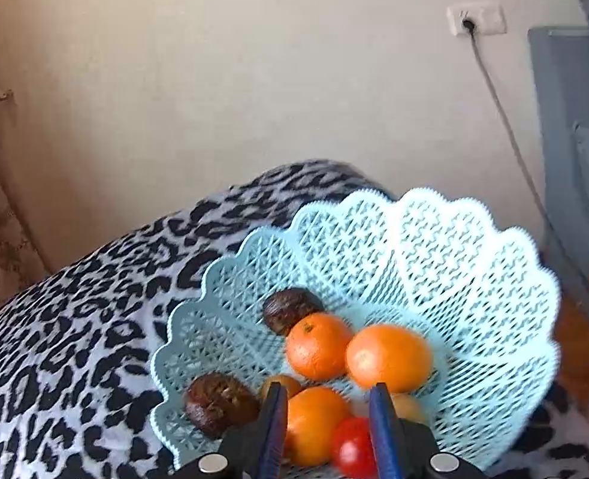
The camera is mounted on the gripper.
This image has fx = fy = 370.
- Quick one: depth of pixel (497, 23) (m)?
- 0.834 metres.
- Given pixel (283, 191) and the light blue lattice basket at pixel (449, 270), return the one closer to the camera.
- The light blue lattice basket at pixel (449, 270).
- Taking depth into account, what's the distance between pixel (283, 191) and the light blue lattice basket at pixel (449, 270) (m)?
- 0.289 metres.
- How much is the distance from pixel (497, 23) to the red tomato at pixel (353, 449) (m)?
- 1.167 metres.
- Could you estimate how far the red tomato at pixel (353, 449) is from the camera (m)?
- 0.130 metres.
- What's the 3D distance pixel (174, 240) to pixel (14, 369) (m)?
- 0.274 metres.
